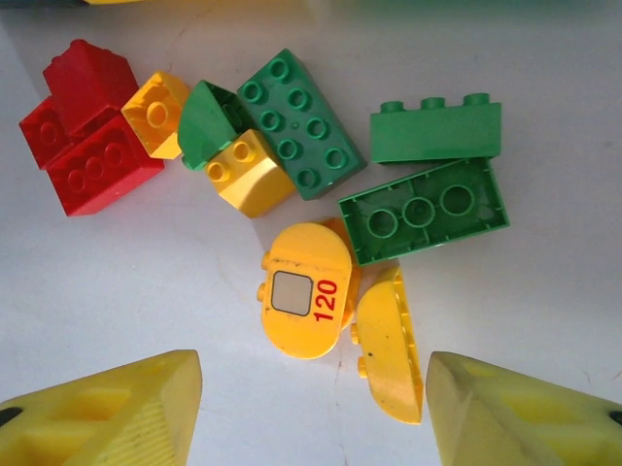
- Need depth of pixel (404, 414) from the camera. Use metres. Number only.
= 0.163
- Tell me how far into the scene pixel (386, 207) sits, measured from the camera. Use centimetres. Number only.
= 16.5
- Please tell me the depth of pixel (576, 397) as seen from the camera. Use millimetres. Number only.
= 69
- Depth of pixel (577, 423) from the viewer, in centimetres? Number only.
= 6.1
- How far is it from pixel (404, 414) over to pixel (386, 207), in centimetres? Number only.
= 8.9
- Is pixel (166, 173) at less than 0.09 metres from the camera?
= no
